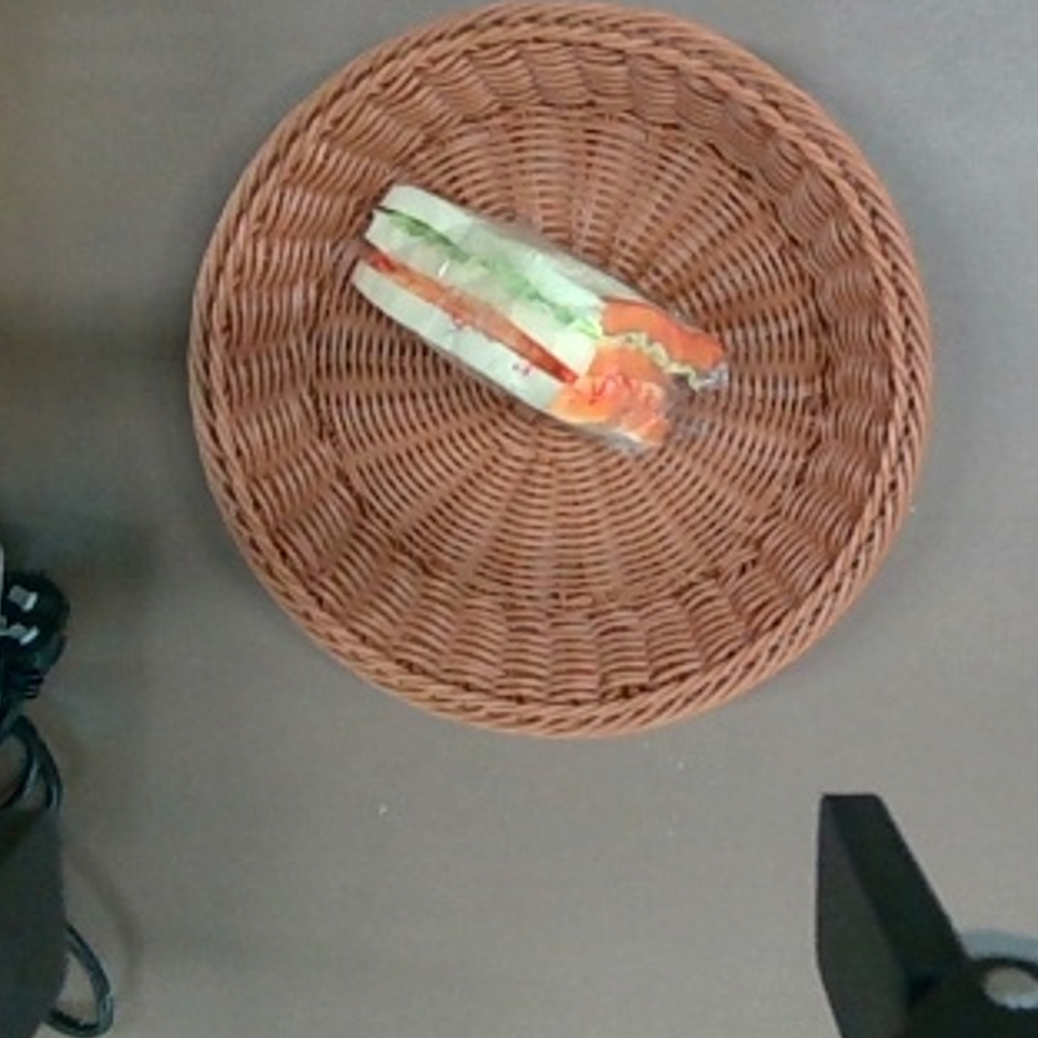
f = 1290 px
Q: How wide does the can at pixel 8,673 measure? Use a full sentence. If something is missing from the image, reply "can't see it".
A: can't see it
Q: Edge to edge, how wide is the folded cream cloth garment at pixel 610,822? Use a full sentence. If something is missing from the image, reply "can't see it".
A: can't see it
